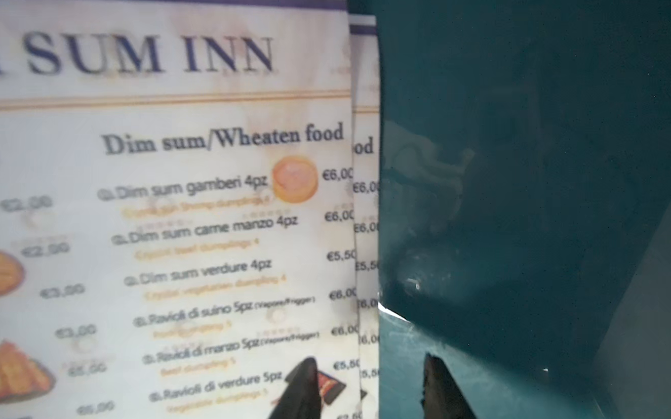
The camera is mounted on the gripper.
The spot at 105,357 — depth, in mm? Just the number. 102
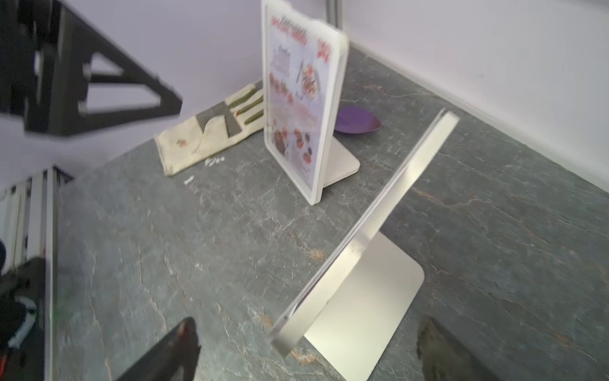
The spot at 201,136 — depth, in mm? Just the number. 502
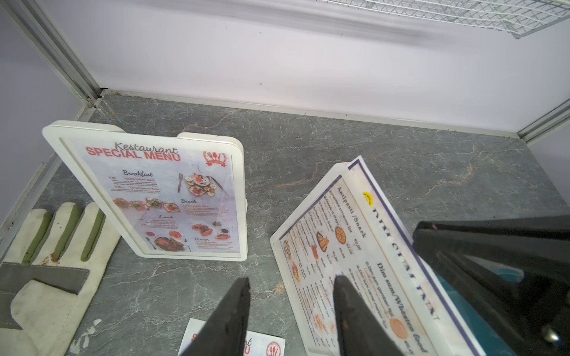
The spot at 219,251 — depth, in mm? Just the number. 308
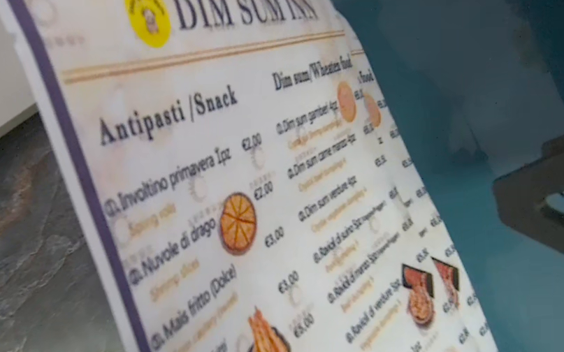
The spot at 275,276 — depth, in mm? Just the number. 118
